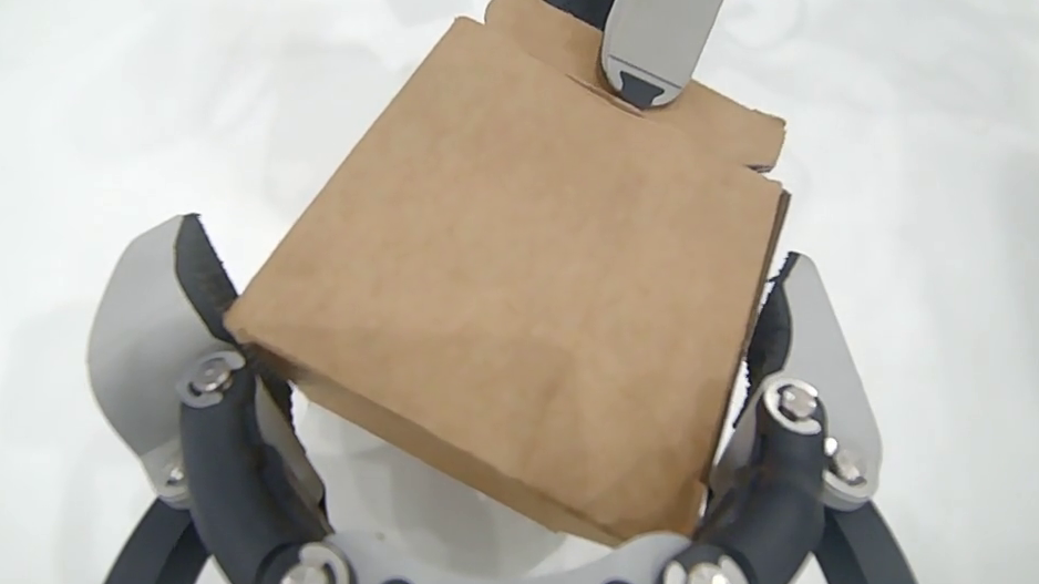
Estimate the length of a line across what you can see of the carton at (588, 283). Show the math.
True size ~ 8.1 cm
Opposite edges: (349, 155), (737, 363)
Apparent size = sqrt((737 - 349)**2 + (363 - 155)**2) = 440 px
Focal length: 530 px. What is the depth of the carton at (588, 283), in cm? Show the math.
Depth = focal length * true size / apparent size = 530 * 8.1 / 440 = 9.8 cm
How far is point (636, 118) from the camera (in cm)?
11.5
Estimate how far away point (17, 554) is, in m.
0.122
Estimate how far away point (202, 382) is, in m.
0.076
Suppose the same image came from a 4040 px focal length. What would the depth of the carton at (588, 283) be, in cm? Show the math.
Depth = focal length * true size / apparent size = 4040 * 8.1 / 440 = 74.4 cm
